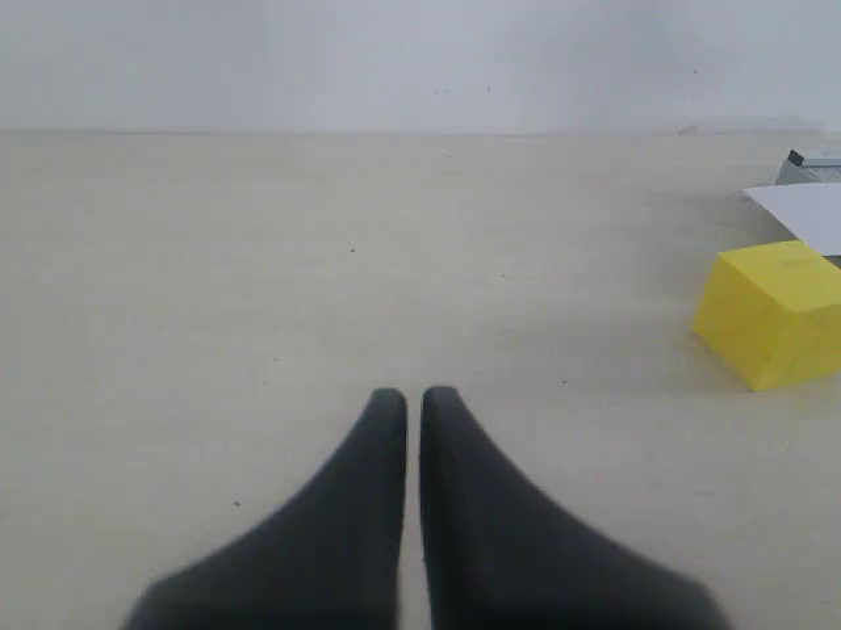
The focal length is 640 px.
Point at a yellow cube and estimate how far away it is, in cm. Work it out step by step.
Pixel: (773, 313)
Edge pixels: (766, 244), (766, 389)
Apparent size = 389 - 244 = 145 px
Physical size ≈ 8.6 cm
Depth = focal length × physical size / apparent size = 640 × 8.6 / 145 = 38.0 cm
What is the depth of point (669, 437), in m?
0.35
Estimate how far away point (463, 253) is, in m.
0.50
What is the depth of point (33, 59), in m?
0.61
